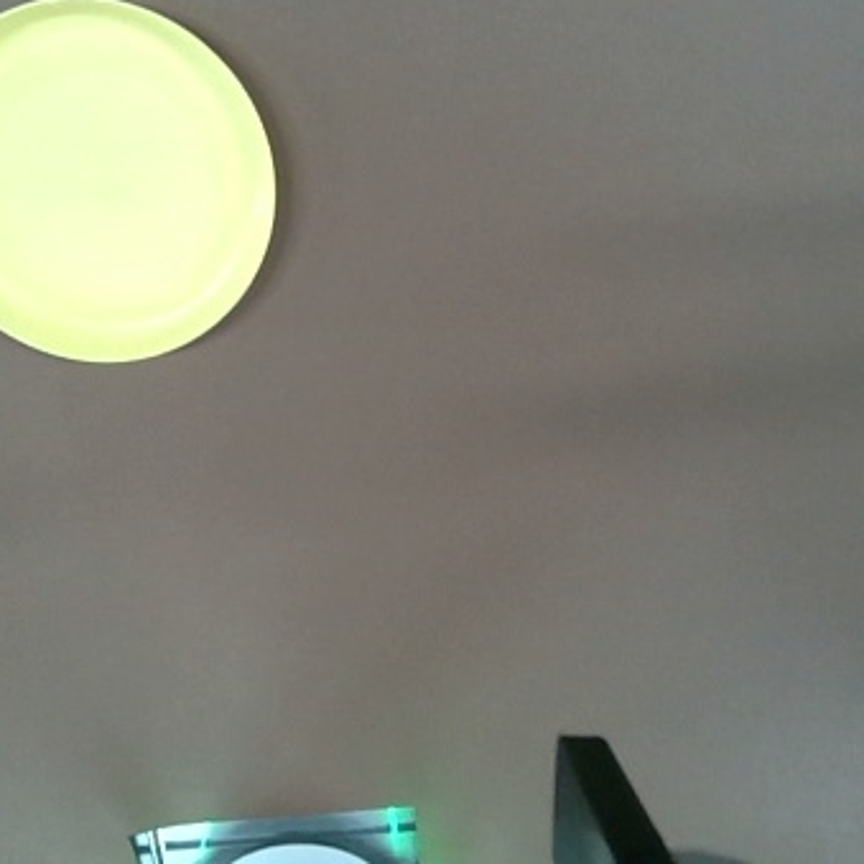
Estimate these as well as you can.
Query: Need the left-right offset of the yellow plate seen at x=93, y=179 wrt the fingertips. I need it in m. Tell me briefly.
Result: Probably 0.114 m left.
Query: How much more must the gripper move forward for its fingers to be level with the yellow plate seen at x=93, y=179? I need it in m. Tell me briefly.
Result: 0.364 m from the fingertips.
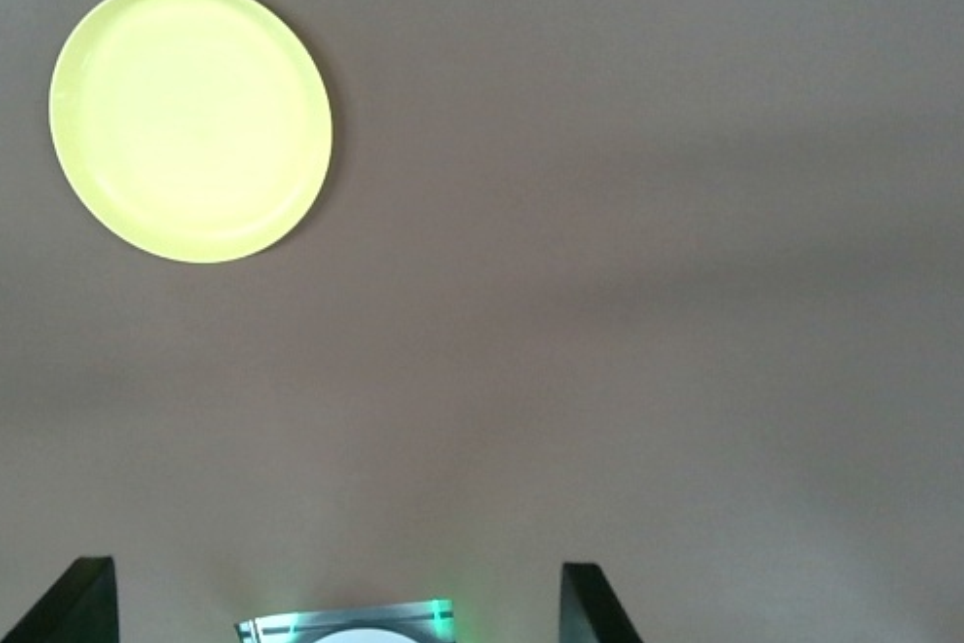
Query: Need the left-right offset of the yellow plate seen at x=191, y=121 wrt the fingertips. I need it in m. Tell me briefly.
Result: Probably 0.123 m left.
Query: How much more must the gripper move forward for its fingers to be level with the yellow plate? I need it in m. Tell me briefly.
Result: 0.361 m from the fingertips.
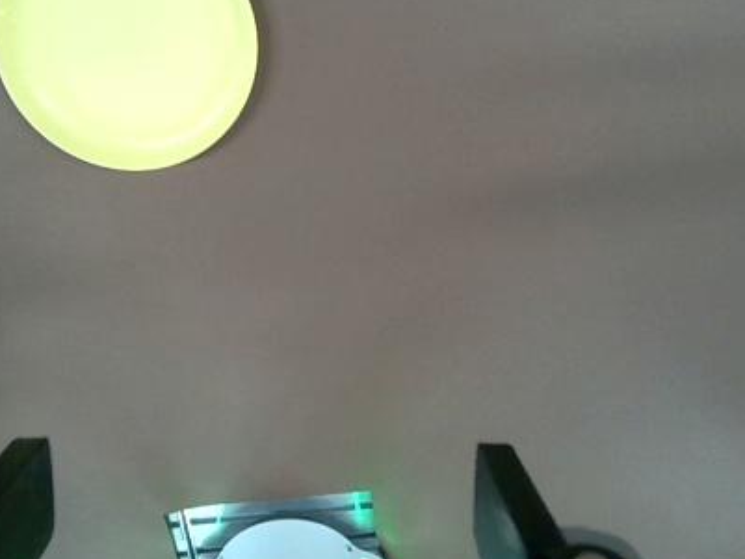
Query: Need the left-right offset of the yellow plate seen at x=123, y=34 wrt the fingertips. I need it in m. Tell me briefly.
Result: Probably 0.124 m left.
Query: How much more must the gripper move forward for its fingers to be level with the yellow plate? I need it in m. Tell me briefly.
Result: 0.363 m from the fingertips.
